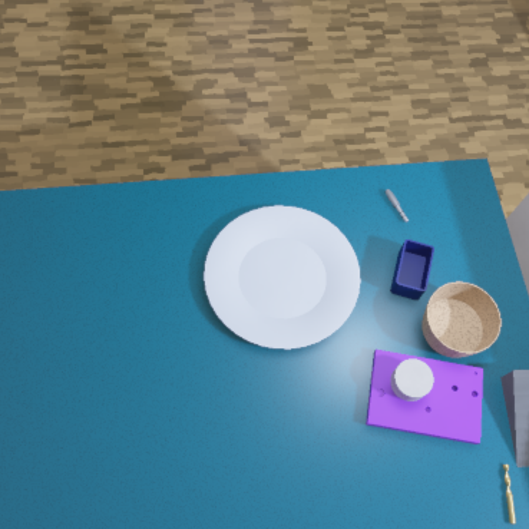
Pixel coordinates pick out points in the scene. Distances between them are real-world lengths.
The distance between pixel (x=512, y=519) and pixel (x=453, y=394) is 17 cm.
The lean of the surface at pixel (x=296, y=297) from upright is 90°.
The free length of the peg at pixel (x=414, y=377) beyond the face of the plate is 3 cm.
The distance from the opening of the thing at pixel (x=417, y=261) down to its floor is 3 cm.
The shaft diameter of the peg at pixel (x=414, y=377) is 5 cm.
